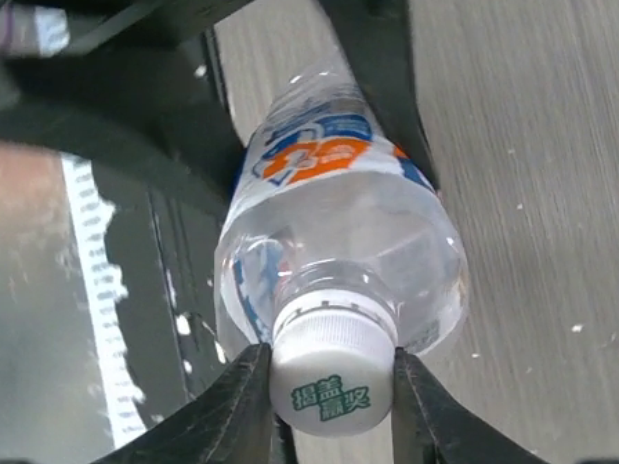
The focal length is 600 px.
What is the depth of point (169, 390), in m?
0.423
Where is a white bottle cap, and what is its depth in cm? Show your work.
Position in the image: (335, 336)
Endpoints: (327, 436), (338, 290)
Apparent size = sqrt((338 - 327)^2 + (436 - 290)^2) = 146 px
Actual size ≈ 3.4 cm
Distance from the camera = focal length * actual size / apparent size = 600 * 3.4 / 146 = 14.0 cm
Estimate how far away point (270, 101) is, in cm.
40.4
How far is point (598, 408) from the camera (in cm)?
35.4
